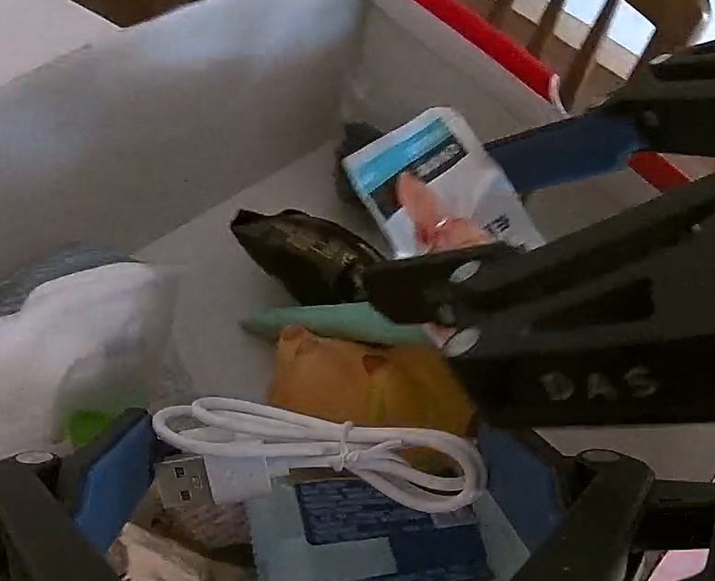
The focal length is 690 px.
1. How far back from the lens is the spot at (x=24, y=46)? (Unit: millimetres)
It's 350 mm away.
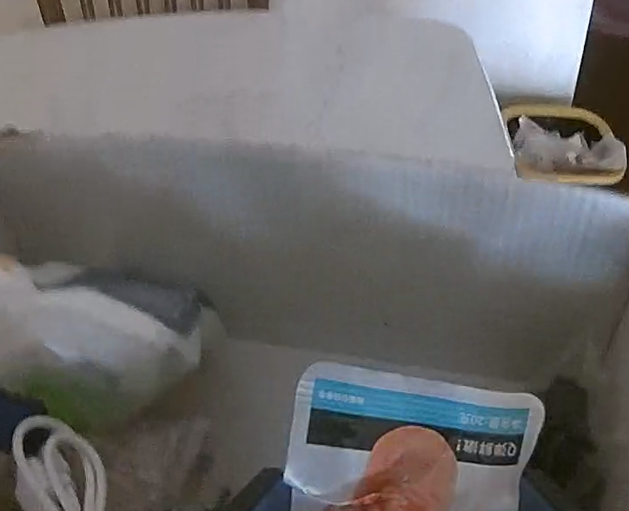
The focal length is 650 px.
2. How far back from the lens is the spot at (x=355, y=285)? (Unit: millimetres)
It's 257 mm away.
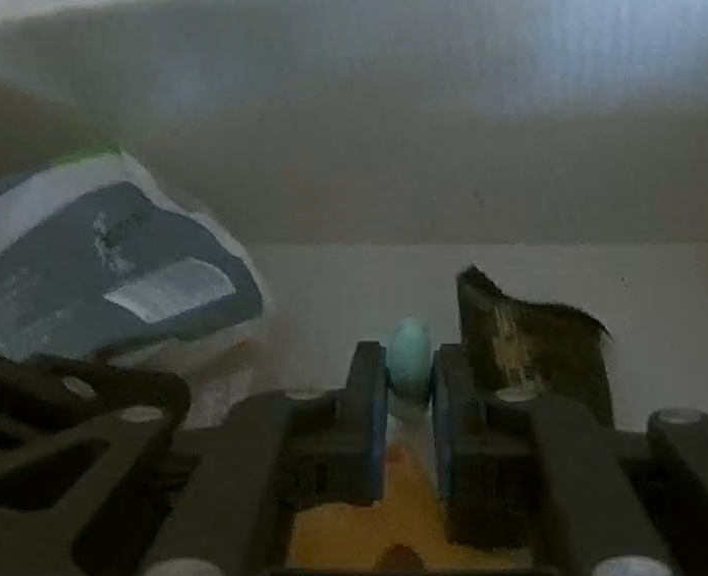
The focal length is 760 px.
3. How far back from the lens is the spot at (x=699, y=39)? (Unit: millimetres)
It's 163 mm away.
